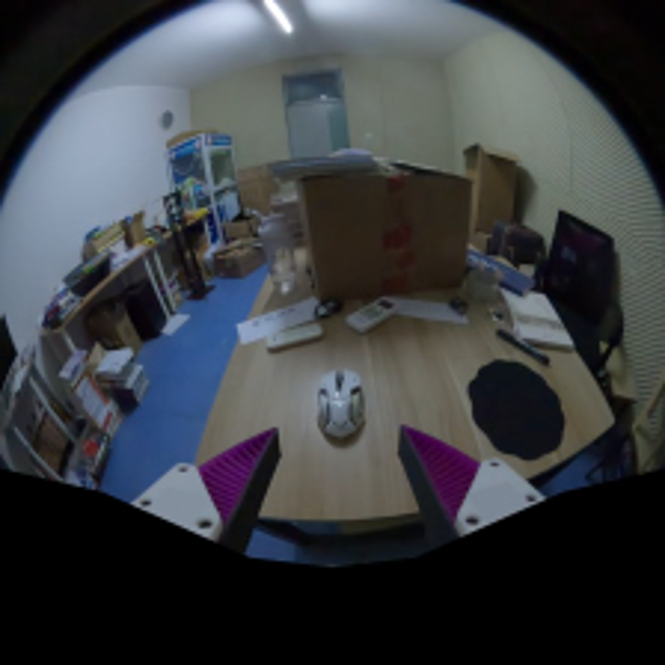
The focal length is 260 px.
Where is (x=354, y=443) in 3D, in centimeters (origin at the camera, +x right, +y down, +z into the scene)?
(3.1, 15.9, 34.6)

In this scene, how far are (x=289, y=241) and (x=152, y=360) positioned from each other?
5.704 ft

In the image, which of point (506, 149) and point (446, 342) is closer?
point (446, 342)

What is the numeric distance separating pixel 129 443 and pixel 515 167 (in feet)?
11.480

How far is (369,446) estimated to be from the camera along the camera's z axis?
0.339 m

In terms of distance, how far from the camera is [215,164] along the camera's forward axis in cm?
270.4

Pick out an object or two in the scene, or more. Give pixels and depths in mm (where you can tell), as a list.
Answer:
- dark round mat [521, 405]: 343 mm
- large cardboard box [384, 230]: 552 mm
- ceiling strip light [280, 16]
- dark monitor [580, 268]
- window [316, 114]
- floor [185, 363]: 1642 mm

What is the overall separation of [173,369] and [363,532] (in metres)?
1.593

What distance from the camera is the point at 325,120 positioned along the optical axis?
9.096 ft

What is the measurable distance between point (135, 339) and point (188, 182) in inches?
87.03

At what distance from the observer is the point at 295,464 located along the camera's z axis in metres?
0.325

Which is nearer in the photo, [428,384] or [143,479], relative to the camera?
[428,384]

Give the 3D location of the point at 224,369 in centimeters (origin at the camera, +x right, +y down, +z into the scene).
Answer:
(-70.7, 24.5, 157.5)

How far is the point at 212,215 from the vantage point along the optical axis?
288.7cm

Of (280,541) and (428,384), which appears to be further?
(280,541)

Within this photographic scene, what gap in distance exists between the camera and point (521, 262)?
60.33 inches

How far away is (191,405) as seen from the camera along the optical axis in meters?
1.336

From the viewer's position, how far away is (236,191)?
10.676ft
